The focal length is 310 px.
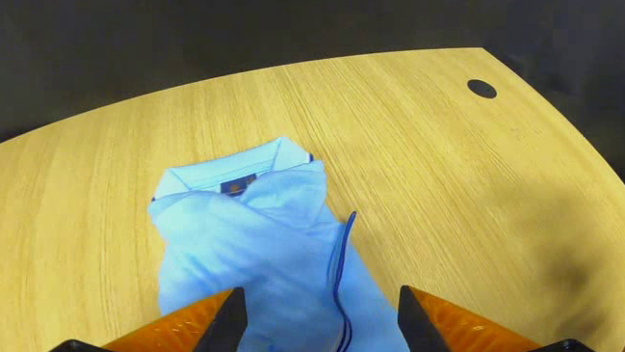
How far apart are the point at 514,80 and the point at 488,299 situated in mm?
437

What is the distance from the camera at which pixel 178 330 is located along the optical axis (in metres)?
0.10

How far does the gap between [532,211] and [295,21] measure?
1.350 ft

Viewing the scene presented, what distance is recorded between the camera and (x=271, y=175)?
12.04 inches

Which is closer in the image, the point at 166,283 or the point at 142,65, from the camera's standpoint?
the point at 166,283

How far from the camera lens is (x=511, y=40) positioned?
0.47m

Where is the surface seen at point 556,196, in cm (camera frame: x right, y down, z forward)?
(30.2, 3.2, 29.5)

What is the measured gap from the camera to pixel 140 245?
0.884 feet

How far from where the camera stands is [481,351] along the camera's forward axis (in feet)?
0.26

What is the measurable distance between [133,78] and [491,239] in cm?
53.1

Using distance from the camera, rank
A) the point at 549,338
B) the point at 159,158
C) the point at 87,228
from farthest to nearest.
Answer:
the point at 159,158
the point at 87,228
the point at 549,338

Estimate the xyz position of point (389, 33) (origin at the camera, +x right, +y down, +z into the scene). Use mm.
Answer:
(123, -259, 435)

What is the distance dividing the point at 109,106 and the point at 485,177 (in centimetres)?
56.5

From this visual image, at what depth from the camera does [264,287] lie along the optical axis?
233mm

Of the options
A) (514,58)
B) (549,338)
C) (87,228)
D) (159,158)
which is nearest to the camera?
(549,338)

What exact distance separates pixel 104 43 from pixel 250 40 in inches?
8.56

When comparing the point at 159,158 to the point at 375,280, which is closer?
the point at 375,280

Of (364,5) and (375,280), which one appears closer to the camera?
(375,280)

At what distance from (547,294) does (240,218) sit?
1.043 feet

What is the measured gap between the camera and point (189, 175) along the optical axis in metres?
0.33

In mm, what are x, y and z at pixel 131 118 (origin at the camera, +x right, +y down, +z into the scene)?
(-277, -98, 406)

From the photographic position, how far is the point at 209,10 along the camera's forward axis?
0.33 meters

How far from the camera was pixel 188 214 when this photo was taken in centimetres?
26.2
